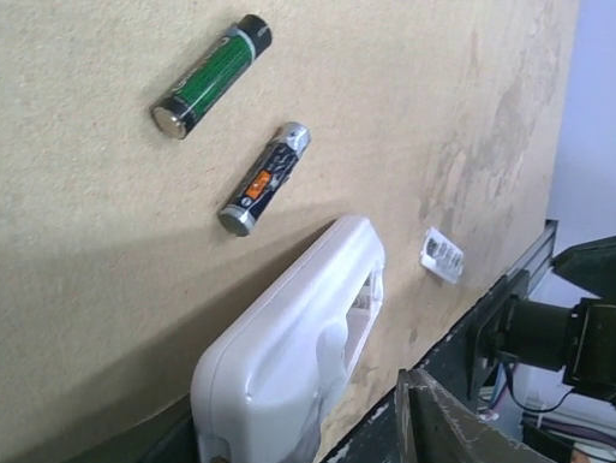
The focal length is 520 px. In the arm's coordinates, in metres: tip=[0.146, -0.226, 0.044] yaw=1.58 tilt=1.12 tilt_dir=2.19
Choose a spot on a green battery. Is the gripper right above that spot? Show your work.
Green battery: at (197, 90)
Spot straight below the gripper: (321, 378)
Gap right in the image ≈ -0.013 m
Gap up in the image ≈ 0.076 m
Image right, in the arm's axes = (cos(yaw), sin(yaw)) = (cos(1.58), sin(1.58)) = (-0.009, 1.000)
Image up, in the arm's axes = (-sin(yaw), cos(yaw)) = (-1.000, -0.009)
Move = gap right * image right + gap up * image up = -0.013 * (-0.009, 1.000) + 0.076 * (-1.000, -0.009) = (-0.076, -0.014) m
New position = tip + move = (0.146, -0.226) + (-0.076, -0.014) = (0.070, -0.240) m
Distance to move = sqrt((-0.076)^2 + (-0.014)^2) = 0.077 m
Lined up (within 0.02 m)? 0.077 >= 0.02, so no
